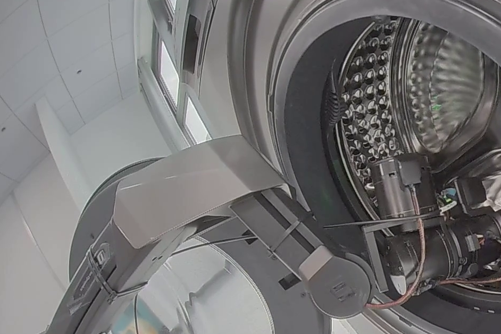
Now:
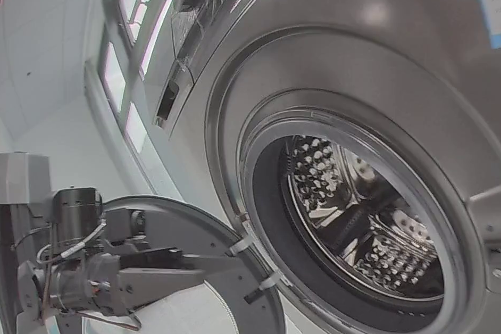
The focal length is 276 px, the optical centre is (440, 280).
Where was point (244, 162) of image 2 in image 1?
[275, 98]
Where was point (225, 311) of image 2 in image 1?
[257, 298]
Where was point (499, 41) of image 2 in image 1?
out of view
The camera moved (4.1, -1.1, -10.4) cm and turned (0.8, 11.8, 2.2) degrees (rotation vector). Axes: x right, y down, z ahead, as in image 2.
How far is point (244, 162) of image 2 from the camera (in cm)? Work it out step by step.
In image 1: (275, 98)
Lens distortion: too large to triangulate
Estimated depth ~ 25.9 cm
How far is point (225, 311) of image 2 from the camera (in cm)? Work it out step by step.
In image 1: (257, 298)
Lens distortion: too large to triangulate
Estimated depth ~ 38.1 cm
